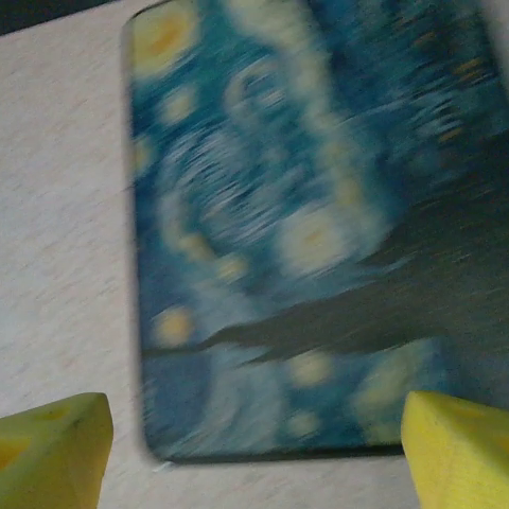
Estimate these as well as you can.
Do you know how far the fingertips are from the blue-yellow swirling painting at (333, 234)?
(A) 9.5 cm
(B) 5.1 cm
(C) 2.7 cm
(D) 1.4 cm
(A)
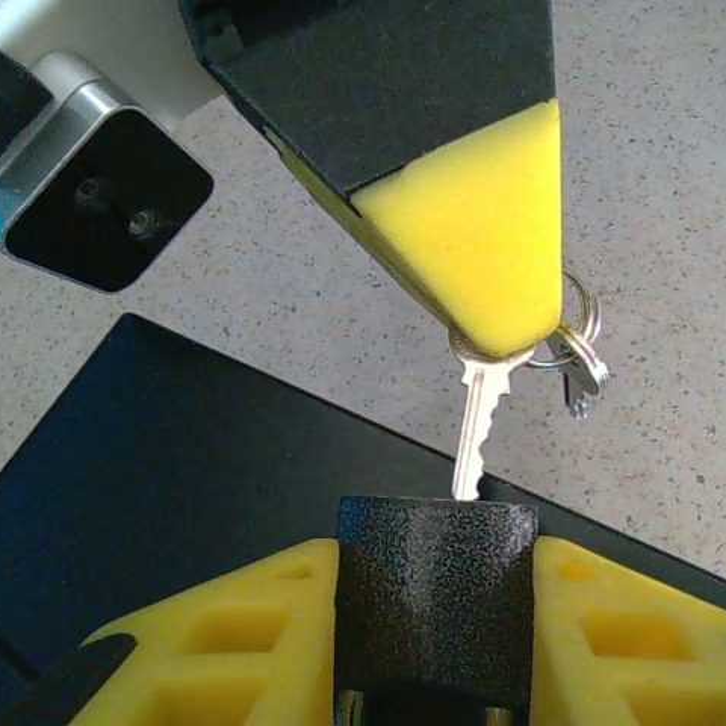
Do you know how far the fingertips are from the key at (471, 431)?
2.4 cm
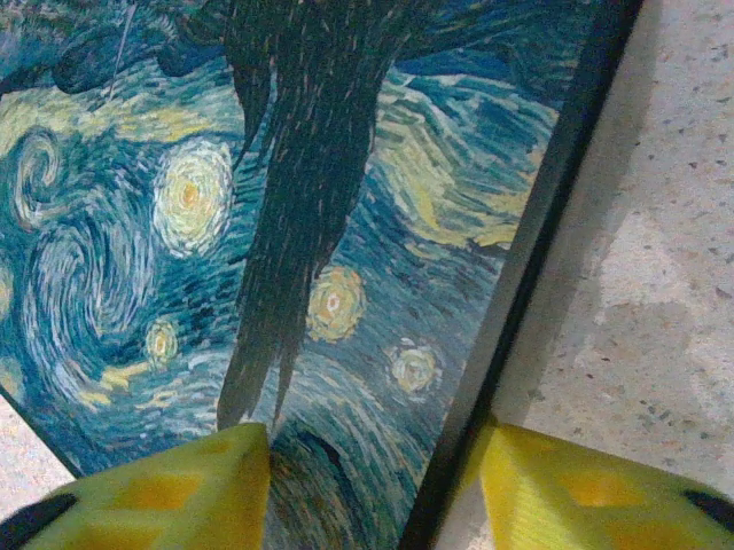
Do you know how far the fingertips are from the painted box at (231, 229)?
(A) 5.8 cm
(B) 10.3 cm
(A)
